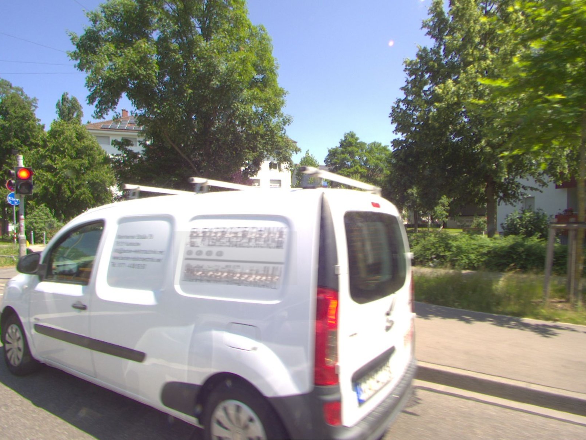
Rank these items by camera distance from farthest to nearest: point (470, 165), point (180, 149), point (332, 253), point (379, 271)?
point (180, 149) → point (470, 165) → point (379, 271) → point (332, 253)

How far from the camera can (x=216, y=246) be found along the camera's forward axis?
90.9 inches

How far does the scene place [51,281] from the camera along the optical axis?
10.8 feet

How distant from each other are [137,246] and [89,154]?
33.7 metres

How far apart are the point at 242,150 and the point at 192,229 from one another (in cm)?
1503

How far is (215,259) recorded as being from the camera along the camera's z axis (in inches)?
89.1

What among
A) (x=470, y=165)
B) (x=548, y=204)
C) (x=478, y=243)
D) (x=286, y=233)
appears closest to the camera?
(x=286, y=233)

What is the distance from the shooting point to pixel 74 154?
30.0 meters

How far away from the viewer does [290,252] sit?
2042mm

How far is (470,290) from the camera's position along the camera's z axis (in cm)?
633

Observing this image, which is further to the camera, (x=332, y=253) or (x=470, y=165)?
(x=470, y=165)

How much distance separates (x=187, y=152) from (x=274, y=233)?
53.7ft

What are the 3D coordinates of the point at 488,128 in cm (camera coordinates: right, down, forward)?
(317, -142, 587)

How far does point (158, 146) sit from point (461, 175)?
13.8 meters

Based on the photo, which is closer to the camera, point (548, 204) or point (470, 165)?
point (470, 165)

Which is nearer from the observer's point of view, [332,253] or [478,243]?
[332,253]

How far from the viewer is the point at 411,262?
117 inches

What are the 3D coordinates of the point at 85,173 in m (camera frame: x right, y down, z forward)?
(-17.77, -3.78, 30.85)

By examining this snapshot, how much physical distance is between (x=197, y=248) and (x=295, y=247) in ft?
2.41

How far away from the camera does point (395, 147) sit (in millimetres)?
14346

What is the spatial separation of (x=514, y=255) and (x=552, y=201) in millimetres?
16738

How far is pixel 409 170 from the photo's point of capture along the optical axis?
47.0ft

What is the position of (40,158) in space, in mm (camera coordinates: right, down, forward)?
(-23212, -5389, 33064)
